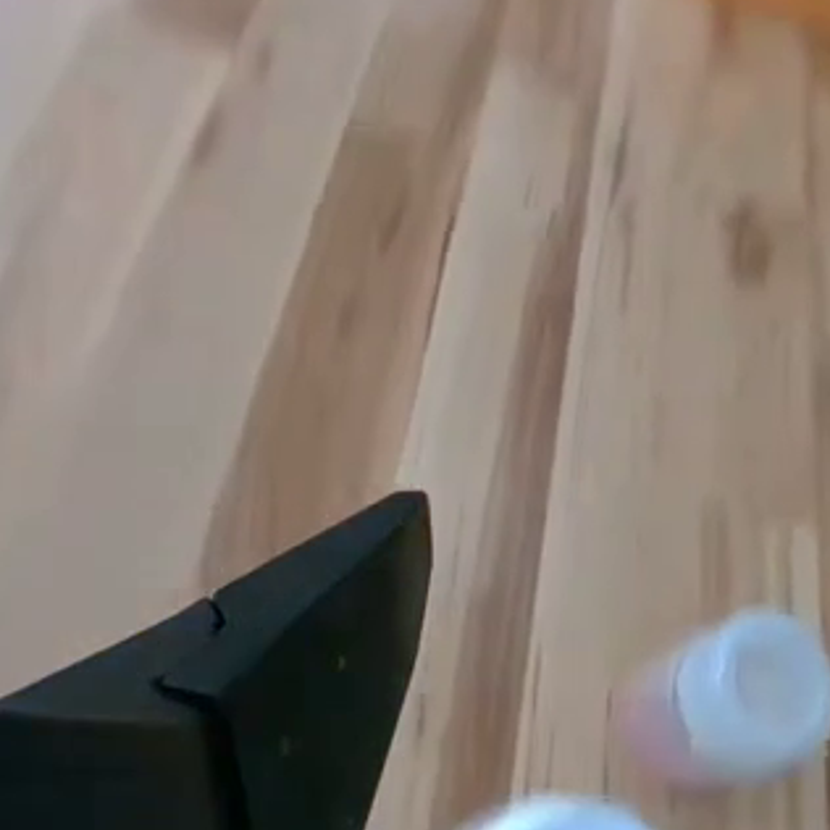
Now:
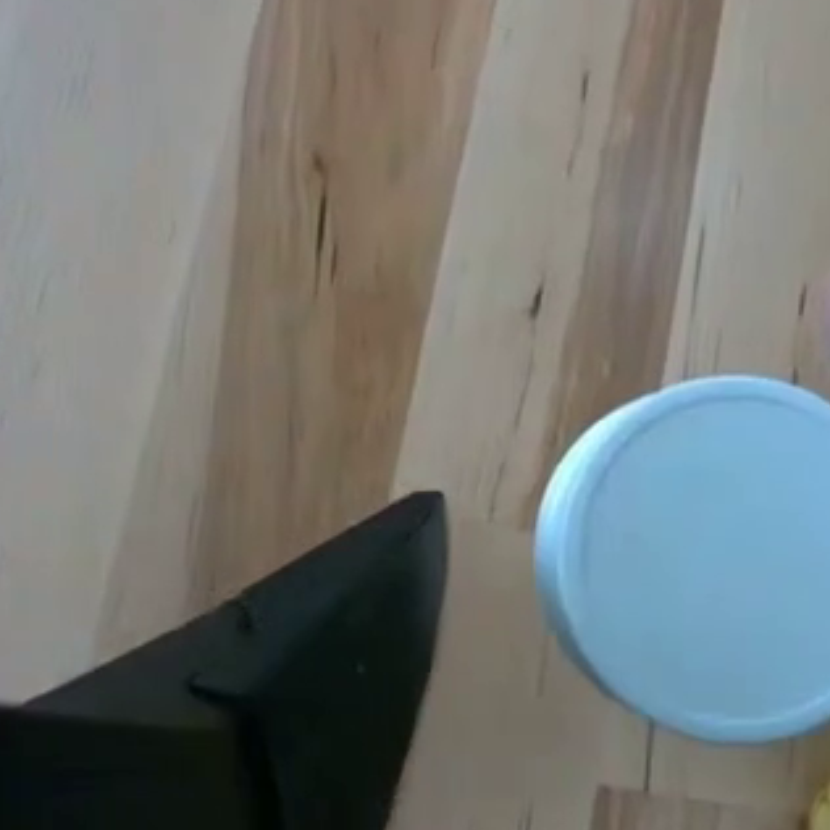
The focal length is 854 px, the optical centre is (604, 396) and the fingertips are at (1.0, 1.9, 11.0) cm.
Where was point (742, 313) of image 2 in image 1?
[567, 712]
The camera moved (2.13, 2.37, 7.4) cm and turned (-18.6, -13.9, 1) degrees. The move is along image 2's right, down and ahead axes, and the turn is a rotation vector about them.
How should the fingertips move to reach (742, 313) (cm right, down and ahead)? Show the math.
Same point in image 1: (567, 712)
Lens distortion: small
Without the rotation = (567, 712) rotated by (18.6, 13.9, -1) degrees = (777, 422)
Shift in y = 422 - 313 = 109 px
Pixels from centre = 422 - 396 = 26 px
Depth = (focal length * move down - pixels from centre * move ahead) / shift = (854 * 2.37 - 26 * 7.4) / 109 = (2023.98 - 192.4) / 109 = 1831.58 / 109 = 16.8 cm
Right of the camera = (x - centre x) * depth / focal length = (742 - 604) * 16.8 / 854 = 2.7 cm
Down from the camera = (y - centre y) * depth / focal length = (313 - 396) * 16.8 / 854 = -1.6 cm
Offset = (right, down, depth) - fingertips = (2.7, -1.6, 16.8) - (1.0, 1.9, 11.0) = (1.7, -3.5, 5.8) cm
Between the fingers? no
